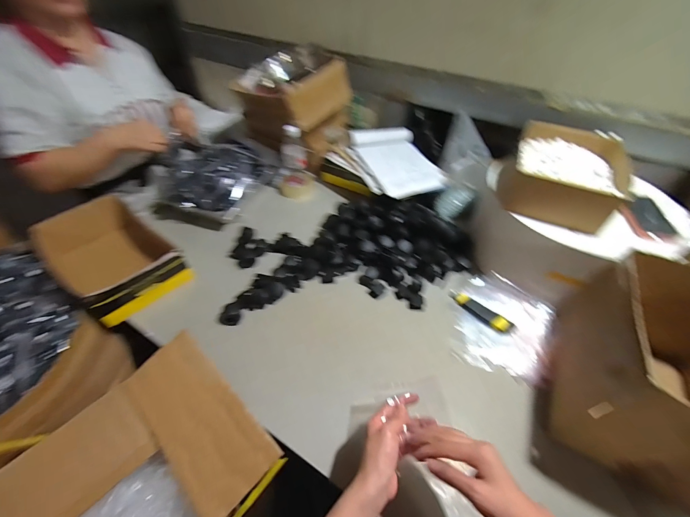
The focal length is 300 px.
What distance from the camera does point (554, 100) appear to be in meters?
0.814

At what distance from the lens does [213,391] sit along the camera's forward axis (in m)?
0.584

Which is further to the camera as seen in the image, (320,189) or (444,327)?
(320,189)

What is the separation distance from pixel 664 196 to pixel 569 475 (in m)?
0.709

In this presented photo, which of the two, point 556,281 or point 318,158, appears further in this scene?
point 318,158

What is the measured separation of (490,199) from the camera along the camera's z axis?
2.511 feet

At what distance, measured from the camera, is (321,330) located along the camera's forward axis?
702 millimetres

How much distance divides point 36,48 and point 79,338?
2.233 ft

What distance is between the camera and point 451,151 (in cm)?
94.1

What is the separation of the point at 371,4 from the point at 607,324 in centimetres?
111.6

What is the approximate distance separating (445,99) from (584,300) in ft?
2.359

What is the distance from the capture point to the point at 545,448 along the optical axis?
54.3cm

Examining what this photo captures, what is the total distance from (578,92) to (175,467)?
1292 mm

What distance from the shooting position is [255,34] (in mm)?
1207

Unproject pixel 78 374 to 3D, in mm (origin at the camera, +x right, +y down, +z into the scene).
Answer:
(-564, 246, 635)

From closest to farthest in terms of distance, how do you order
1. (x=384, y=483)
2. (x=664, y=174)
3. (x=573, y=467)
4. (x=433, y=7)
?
(x=384, y=483) → (x=573, y=467) → (x=664, y=174) → (x=433, y=7)

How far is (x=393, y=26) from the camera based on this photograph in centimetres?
100.4

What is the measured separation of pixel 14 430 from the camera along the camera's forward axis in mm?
545

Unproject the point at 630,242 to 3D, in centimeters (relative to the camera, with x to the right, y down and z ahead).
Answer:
(61.9, -3.5, 65.2)

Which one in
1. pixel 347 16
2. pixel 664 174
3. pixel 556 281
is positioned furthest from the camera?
pixel 347 16

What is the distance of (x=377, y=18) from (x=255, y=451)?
126.0 centimetres

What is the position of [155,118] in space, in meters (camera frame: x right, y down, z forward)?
(-0.570, -0.422, 0.903)

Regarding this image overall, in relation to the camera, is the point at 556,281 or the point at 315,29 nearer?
the point at 556,281
